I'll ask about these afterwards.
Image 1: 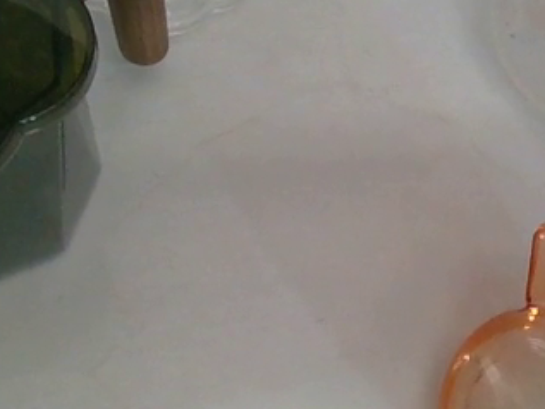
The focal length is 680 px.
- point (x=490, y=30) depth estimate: 347 mm
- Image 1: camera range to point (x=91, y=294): 258 mm
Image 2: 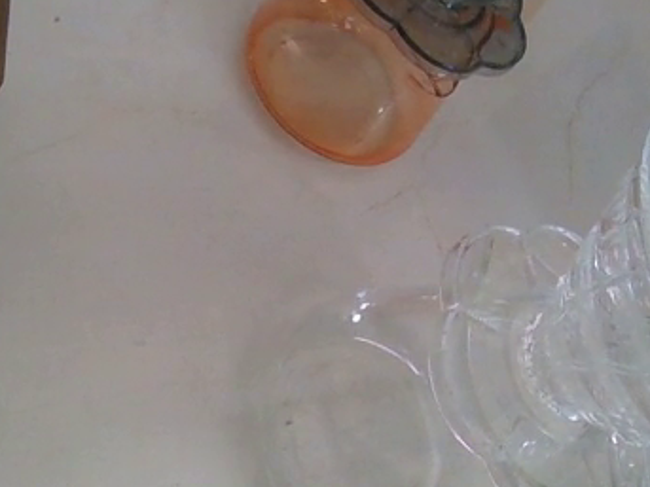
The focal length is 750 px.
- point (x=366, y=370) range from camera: 337 mm
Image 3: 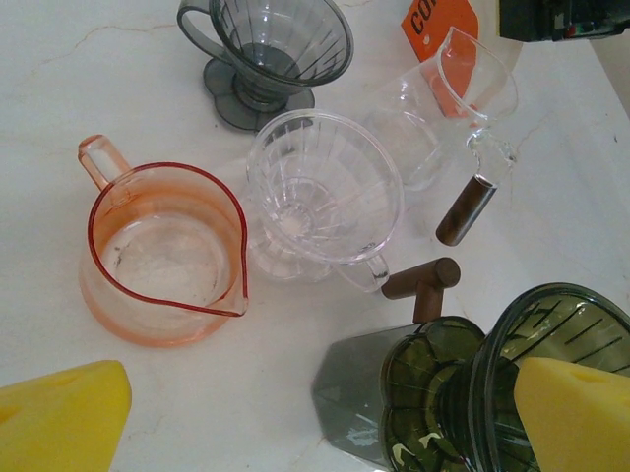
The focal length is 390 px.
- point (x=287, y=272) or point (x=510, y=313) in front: Point (x=510, y=313)
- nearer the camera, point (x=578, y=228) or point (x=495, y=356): Point (x=495, y=356)
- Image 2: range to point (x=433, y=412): 349 mm
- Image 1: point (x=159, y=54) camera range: 278 mm
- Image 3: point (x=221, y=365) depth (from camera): 259 mm
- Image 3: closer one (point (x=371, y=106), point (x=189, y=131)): Point (x=189, y=131)
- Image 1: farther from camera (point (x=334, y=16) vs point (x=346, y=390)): Point (x=334, y=16)
